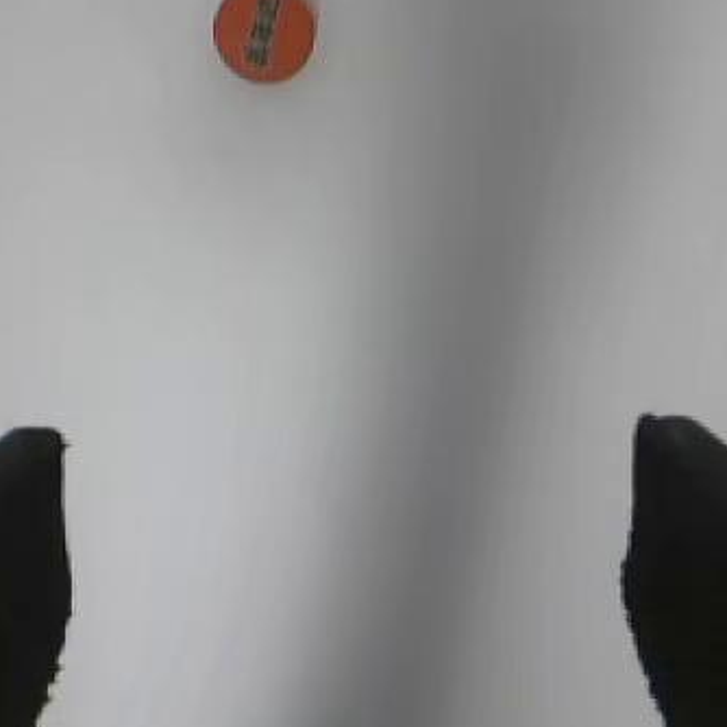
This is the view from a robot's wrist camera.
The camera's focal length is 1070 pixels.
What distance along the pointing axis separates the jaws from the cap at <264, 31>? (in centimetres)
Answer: 20.4 centimetres.
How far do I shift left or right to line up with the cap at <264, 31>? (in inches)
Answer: 0.9 inches to the left.
